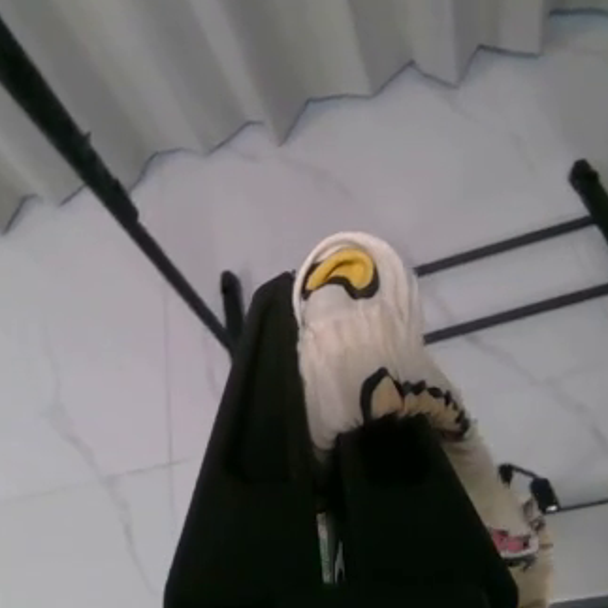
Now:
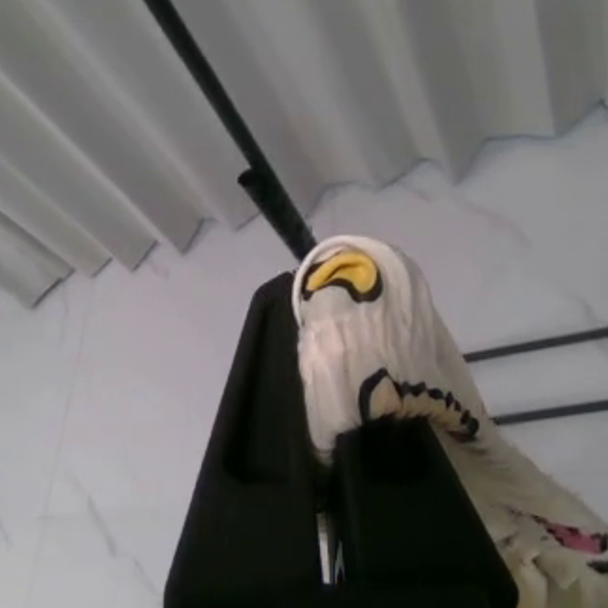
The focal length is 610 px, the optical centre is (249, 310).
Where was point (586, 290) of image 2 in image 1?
[405, 234]
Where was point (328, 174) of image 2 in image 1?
[155, 143]
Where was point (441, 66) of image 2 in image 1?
[253, 16]
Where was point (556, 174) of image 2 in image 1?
[373, 129]
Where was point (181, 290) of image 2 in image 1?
[1, 272]
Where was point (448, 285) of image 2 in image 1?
[276, 241]
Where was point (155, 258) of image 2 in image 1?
out of view
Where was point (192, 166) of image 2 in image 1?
[3, 131]
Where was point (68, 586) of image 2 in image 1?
out of view
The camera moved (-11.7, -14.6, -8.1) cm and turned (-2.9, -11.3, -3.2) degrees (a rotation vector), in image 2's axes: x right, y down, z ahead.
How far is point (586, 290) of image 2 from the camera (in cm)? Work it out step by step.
Same point in image 1: (405, 234)
Lens distortion: small
Corrected for the turn = (405, 234) rotated by (2.9, 11.3, 3.2) degrees = (549, 208)
Disparity in y = 208 - 290 = -82 px
Pixels from centre = 208 - 310 = -102 px
Depth = (focal length · move down - pixels from centre · move ahead) / disparity = (610 · (-14.6) - (-102) · (-8.1)) / (-82) = (-8906 - 826.2) / (-82) = -9732.2 / (-82) = 118.7 cm
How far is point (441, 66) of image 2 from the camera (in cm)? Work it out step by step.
Same point in image 1: (253, 16)
Lens distortion: small
Corrected for the turn = (253, 16) rotated by (2.9, 11.3, 3.2) degrees = (395, -27)
Disparity in y = -27 - 66 = -93 px
Pixels from centre = -27 - 310 = -337 px
Depth = (focal length · move down - pixels from centre · move ahead) / disparity = (610 · (-14.6) - (-337) · (-8.1)) / (-93) = (-8906 - 2729.7) / (-93) = -11635.7 / (-93) = 125.1 cm
